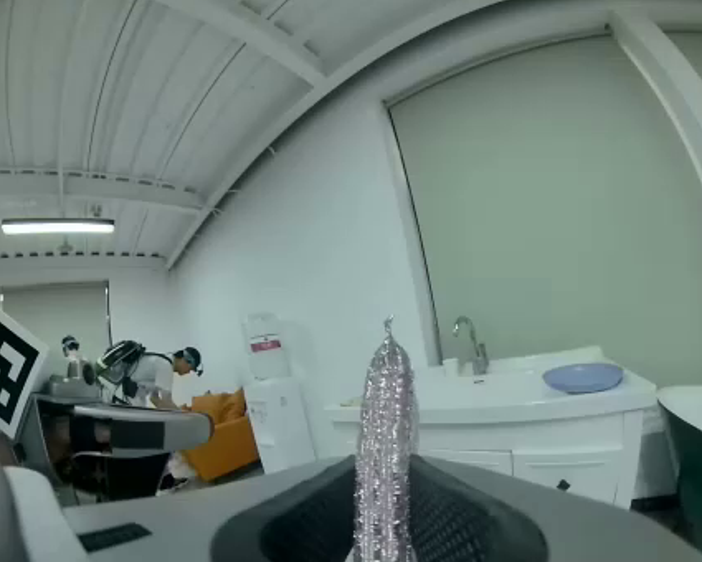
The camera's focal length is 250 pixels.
Of the two, pixel (222, 171) and pixel (202, 295), the one nearest the camera is pixel (222, 171).
Of the two, pixel (306, 258) and pixel (372, 141), the one nearest the camera is pixel (372, 141).
Of the two, pixel (397, 334) and pixel (192, 174), the one nearest the camera is pixel (397, 334).
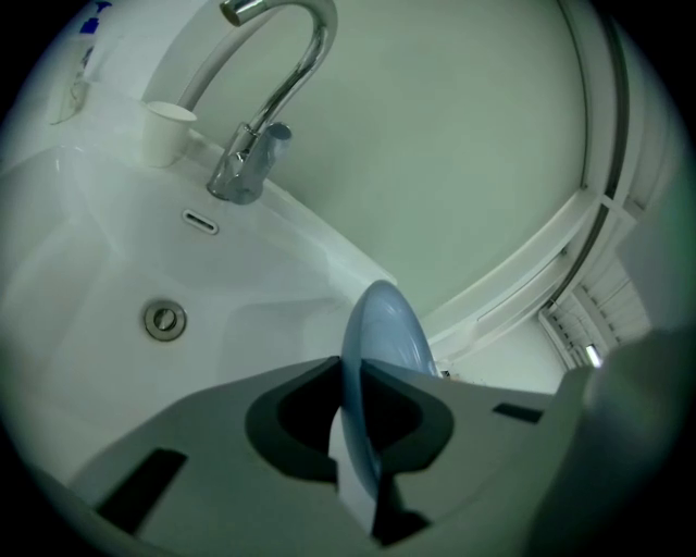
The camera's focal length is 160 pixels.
Of the two, pixel (394, 394) and pixel (363, 409), the one nearest the camera is pixel (394, 394).
Of the two, pixel (268, 160) and pixel (236, 198), the one nearest the camera is pixel (268, 160).
Of the two, pixel (222, 272) and pixel (351, 134), the one nearest the camera is pixel (222, 272).
